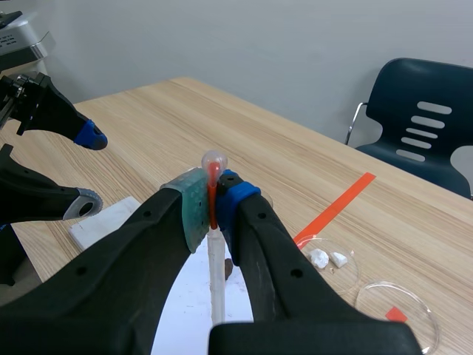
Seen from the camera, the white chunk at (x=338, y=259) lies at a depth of 397 mm.
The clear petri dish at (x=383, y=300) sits 359 mm from the camera.
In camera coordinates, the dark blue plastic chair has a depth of 1005 mm.
